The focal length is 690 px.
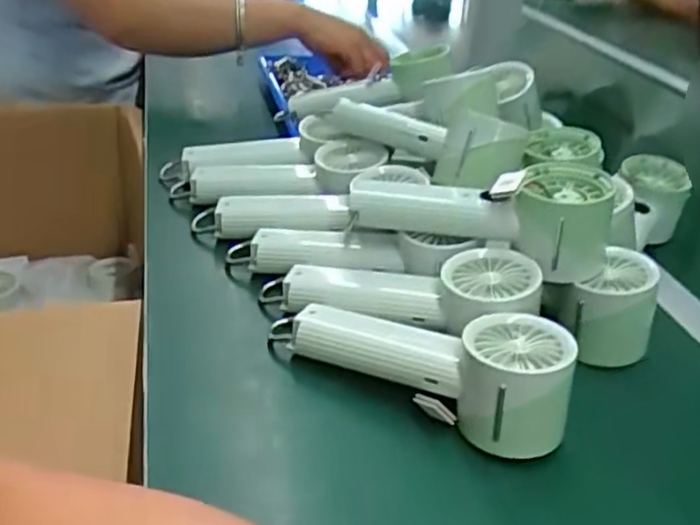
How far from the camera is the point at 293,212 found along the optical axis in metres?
0.560

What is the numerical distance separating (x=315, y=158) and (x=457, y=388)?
25.7 cm

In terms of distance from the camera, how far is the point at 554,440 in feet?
1.266

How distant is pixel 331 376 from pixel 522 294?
130 millimetres

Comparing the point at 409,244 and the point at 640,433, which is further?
the point at 409,244

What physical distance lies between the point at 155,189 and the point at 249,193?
10.1 centimetres

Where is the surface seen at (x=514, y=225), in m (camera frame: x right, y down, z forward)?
(0.110, -0.025, 0.461)

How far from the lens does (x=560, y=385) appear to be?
367 millimetres

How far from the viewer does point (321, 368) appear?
1.463 ft

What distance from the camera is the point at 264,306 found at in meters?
0.497

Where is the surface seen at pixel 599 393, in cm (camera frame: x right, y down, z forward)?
(16.6, 8.7, 45.9)

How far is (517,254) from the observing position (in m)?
0.455

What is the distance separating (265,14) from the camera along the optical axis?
33.44 inches

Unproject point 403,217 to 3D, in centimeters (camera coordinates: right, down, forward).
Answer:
(3.7, -3.2, 48.2)

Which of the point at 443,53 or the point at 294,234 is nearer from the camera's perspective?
the point at 294,234

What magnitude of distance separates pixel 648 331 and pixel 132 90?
2.849ft

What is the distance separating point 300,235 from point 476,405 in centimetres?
21.1

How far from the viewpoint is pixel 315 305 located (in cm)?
45.7

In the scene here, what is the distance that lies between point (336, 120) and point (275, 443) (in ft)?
1.025

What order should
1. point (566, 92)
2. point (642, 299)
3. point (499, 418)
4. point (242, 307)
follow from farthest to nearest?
point (566, 92) → point (242, 307) → point (642, 299) → point (499, 418)

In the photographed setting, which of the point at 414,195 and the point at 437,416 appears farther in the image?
the point at 414,195

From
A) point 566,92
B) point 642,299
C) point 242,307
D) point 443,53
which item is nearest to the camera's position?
point 642,299

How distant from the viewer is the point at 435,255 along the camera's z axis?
1.557ft
